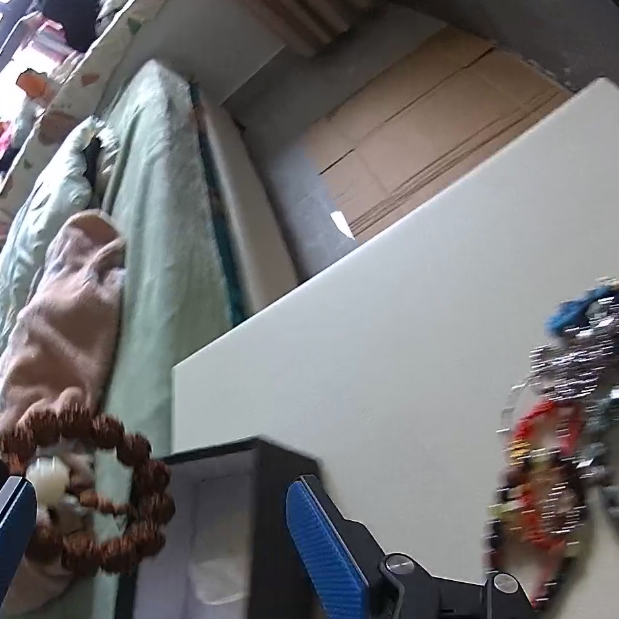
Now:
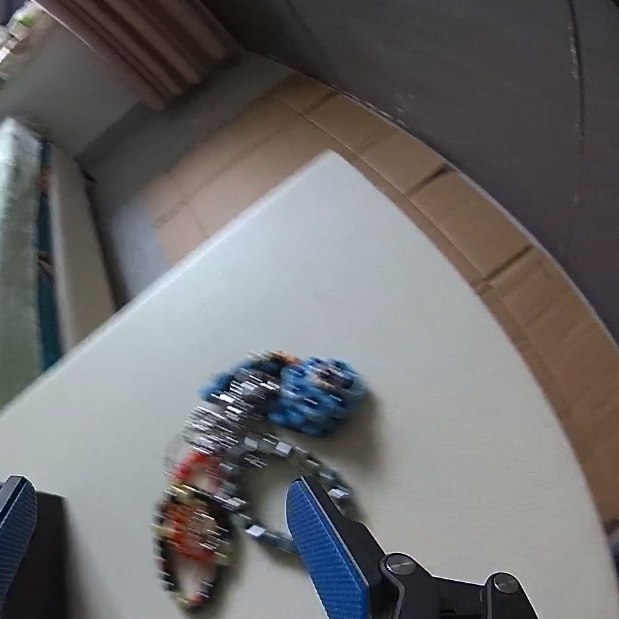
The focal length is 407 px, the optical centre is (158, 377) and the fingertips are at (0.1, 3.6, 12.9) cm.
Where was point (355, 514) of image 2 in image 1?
out of view
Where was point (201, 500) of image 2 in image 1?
[561, 467]
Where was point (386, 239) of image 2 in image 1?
out of view
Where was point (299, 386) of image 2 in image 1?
out of view
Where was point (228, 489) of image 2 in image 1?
[591, 453]
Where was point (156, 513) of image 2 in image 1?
[500, 486]
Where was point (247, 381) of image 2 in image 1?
[608, 313]
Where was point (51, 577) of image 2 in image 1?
[293, 570]
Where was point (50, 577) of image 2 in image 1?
[292, 571]
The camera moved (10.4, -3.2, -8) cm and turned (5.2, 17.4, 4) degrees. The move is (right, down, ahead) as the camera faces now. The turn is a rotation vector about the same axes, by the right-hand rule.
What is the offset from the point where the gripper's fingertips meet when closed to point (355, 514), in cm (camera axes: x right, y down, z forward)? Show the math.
Same point in image 1: out of view, so can't triangulate
Estimated depth ≈ 16.8 cm
Right of the camera ≈ 9.3 cm
Down from the camera ≈ 6.5 cm
Offset = (right, down, depth) - fingertips = (9.3, 6.5, 16.8) - (0.1, 3.6, 12.9) = (9.2, 2.9, 3.9) cm
If I closed now, would that point be between the fingertips? no
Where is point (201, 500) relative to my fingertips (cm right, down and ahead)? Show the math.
Same point in image 1: (561, 467)
Lens distortion: too large to triangulate
Estimated depth ≈ 22.2 cm
Right of the camera ≈ 2.4 cm
Down from the camera ≈ 7.0 cm
Offset = (right, down, depth) - fingertips = (2.4, 7.0, 22.2) - (0.1, 3.6, 12.9) = (2.3, 3.4, 9.3) cm
If I closed now, would that point be between the fingertips? no
